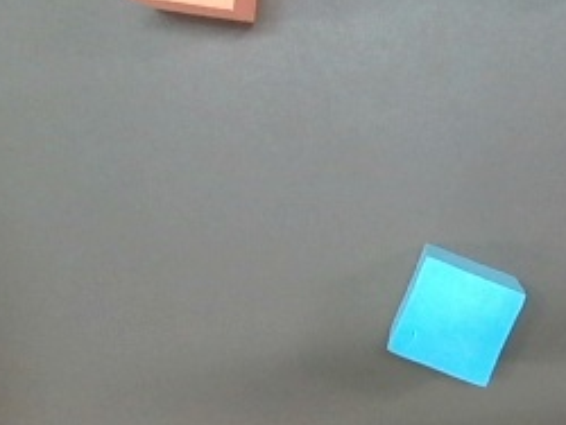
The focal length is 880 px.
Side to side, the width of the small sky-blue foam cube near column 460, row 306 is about 61 millimetres.
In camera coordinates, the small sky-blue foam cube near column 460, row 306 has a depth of 494 millimetres.
